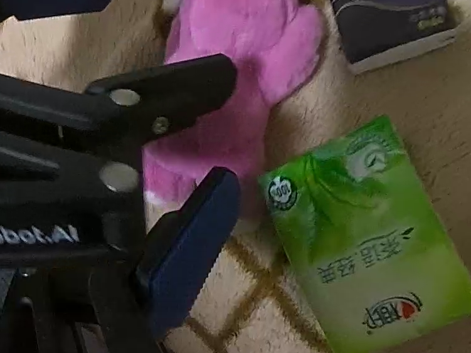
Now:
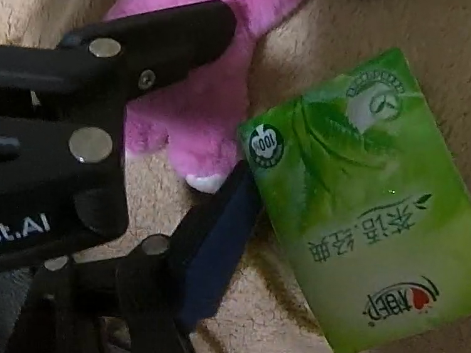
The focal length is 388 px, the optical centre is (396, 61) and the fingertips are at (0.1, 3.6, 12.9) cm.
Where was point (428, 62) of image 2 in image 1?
[414, 125]
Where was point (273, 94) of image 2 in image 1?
[287, 153]
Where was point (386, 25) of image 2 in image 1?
[378, 96]
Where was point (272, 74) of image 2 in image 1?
[286, 136]
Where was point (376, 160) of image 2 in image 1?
[371, 202]
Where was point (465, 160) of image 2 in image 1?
[445, 204]
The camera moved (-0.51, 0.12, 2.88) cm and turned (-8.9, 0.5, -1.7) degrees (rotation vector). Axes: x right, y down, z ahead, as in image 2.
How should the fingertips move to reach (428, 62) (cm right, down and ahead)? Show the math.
Match in image 1: (414, 125)
Lens distortion: small
Without the rotation = (414, 125) rotated by (8.9, -0.5, 1.7) degrees = (409, 65)
Disparity in x = 409 - 428 = -19 px
Pixels from centre = 409 - 396 = 13 px
Depth = (focal length × move right - pixels from centre × move ahead) / disparity = (388 × (-0.51) - 13 × 2.88) / (-19) = (-197.88 - 37.44) / (-19) = -235.32 / (-19) = 12.4 cm
Right of the camera = (x - centre x) × depth / focal length = (428 - 396) × 12.4 / 388 = 1.0 cm
Down from the camera = (y - centre y) × depth / focal length = (62 - 61) × 12.4 / 388 = 0.0 cm
Offset = (right, down, depth) - fingertips = (1.0, 0.0, 12.4) - (0.1, 3.6, 12.9) = (0.9, -3.6, -0.5) cm
Between the fingers? no
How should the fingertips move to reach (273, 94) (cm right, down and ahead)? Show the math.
Match in image 1: (287, 153)
Lens distortion: too large to triangulate
Depth by eye ≈ 12.7 cm
Right of the camera ≈ -4.2 cm
Down from the camera ≈ 1.1 cm
Offset = (right, down, depth) - fingertips = (-4.2, 1.1, 12.7) - (0.1, 3.6, 12.9) = (-4.3, -2.5, -0.2) cm
Between the fingers? no
